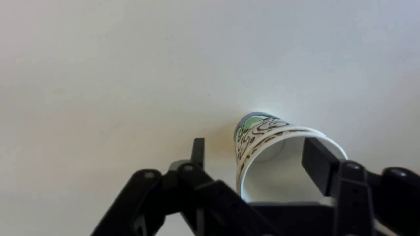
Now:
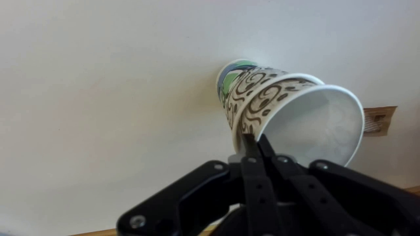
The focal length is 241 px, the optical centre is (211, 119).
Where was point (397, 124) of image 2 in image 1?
hidden
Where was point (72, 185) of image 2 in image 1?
[73, 223]
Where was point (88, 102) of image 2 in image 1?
[105, 144]
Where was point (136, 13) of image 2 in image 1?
[164, 70]
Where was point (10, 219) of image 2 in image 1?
out of view
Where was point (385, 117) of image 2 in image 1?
hidden
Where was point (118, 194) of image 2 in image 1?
out of view
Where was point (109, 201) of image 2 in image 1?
out of view
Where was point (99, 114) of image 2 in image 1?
[113, 156]
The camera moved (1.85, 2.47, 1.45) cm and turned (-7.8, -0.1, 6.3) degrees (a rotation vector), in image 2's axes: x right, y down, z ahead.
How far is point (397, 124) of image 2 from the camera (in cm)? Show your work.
Match in image 1: hidden, so can't triangulate
Depth by eye ≈ 34.6 cm
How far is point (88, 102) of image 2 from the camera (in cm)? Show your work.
Match in image 1: (105, 144)
Lens distortion: small
Corrected for the turn = (105, 144) rotated by (7.8, 0.1, -6.3) degrees = (108, 123)
Parallax in y = 123 − 102 = 21 px
Pixels from centre = 123 − 119 = 4 px
Depth = (focal length × move down − pixels from centre × move ahead) ÷ parallax = (241 × 2.47 − 4 × 1.45) ÷ 21 = (595.27 − 5.8) ÷ 21 = 589.47 ÷ 21 = 28.1 cm
